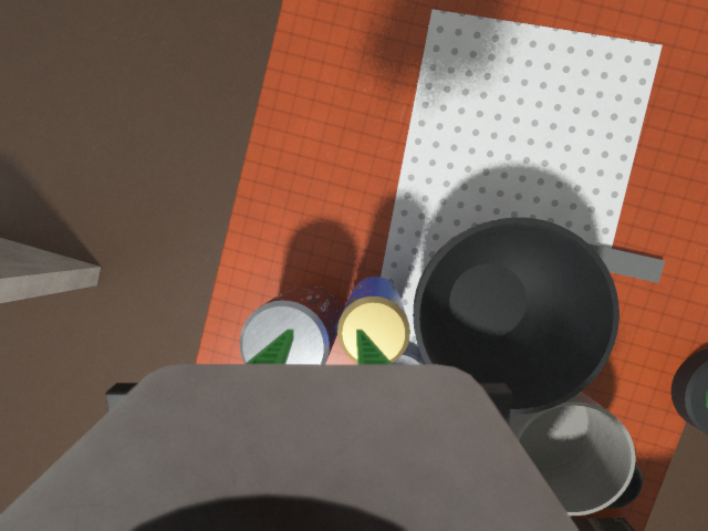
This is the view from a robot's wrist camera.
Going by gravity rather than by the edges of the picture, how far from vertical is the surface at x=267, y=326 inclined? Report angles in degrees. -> 90
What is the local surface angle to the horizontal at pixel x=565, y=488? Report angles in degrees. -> 89
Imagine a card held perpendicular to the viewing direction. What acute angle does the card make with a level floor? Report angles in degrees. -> 6
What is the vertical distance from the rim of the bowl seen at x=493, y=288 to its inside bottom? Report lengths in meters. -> 0.08
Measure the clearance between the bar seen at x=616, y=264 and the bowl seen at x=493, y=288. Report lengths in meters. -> 0.04
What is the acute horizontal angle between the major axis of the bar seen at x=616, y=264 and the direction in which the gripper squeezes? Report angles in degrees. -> 12
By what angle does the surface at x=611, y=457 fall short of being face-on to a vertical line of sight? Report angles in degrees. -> 89
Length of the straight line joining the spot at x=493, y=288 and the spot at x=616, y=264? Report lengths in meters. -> 0.12
